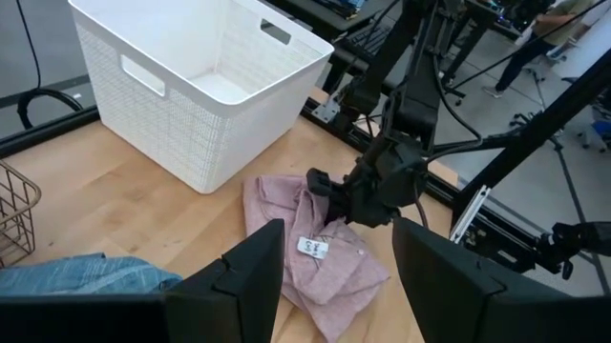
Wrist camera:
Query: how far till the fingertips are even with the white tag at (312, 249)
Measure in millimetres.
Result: 329
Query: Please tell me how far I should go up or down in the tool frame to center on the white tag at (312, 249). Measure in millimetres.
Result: down: 226
